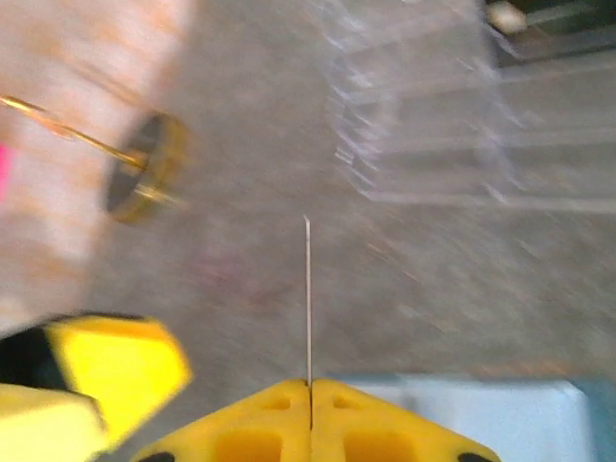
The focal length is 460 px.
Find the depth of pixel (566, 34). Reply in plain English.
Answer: The distance from the camera to pixel (566, 34) is 7.7 in.
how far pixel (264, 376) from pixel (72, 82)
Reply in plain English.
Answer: The actual distance between pixel (264, 376) and pixel (72, 82) is close to 22.2 in.
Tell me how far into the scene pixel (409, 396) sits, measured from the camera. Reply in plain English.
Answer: In this image, the depth of pixel (409, 396) is roughly 9.8 in.
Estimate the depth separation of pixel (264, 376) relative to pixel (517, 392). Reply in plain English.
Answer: The difference in camera distance, pixel (264, 376) minus pixel (517, 392), is 4.6 in.
